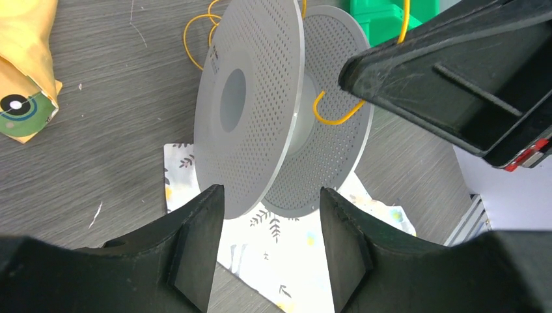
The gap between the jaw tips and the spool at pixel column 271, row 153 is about 34 mm.
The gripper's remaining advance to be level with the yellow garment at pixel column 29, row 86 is 114 mm.
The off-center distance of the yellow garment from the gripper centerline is 205 mm left.
